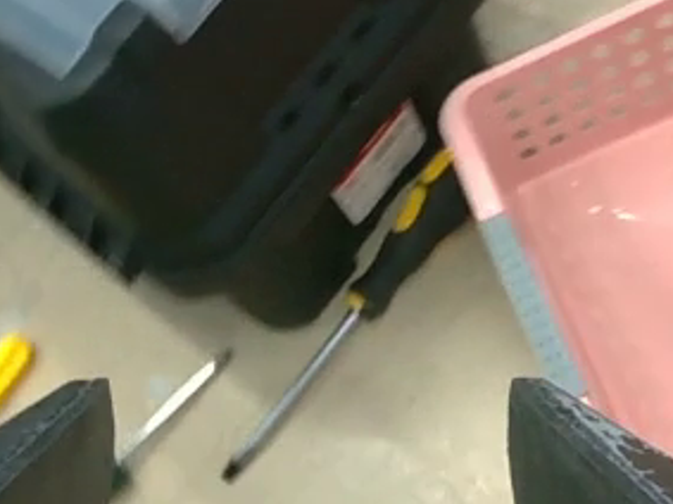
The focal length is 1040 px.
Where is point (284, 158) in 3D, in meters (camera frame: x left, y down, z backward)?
(0.021, -0.038, -0.408)

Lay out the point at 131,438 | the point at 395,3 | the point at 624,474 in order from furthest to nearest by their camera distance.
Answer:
the point at 131,438 > the point at 395,3 > the point at 624,474

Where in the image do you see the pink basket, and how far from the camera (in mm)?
[650, 84], 463 mm

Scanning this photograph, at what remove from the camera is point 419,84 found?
1.498 feet

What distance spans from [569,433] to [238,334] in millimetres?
413

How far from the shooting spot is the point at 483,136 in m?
0.46

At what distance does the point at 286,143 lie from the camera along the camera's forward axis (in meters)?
0.41

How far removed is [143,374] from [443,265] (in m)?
0.16

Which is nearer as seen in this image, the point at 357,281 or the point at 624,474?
the point at 624,474

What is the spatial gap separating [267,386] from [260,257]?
108 mm

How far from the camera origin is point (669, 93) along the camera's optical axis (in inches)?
18.54

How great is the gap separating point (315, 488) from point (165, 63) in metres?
0.22

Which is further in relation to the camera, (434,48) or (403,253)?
(403,253)

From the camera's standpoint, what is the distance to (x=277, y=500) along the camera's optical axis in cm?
48.1

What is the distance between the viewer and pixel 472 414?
0.46 metres

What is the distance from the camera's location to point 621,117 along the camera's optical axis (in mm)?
478

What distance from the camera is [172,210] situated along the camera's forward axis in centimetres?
39.3

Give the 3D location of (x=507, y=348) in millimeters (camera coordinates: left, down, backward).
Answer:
(-76, 42, -472)
